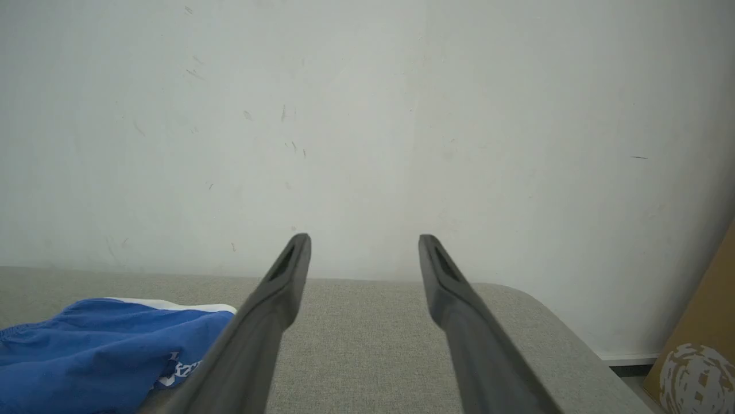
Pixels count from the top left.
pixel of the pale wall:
367,114
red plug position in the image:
can't see any red plug
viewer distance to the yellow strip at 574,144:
not in this picture
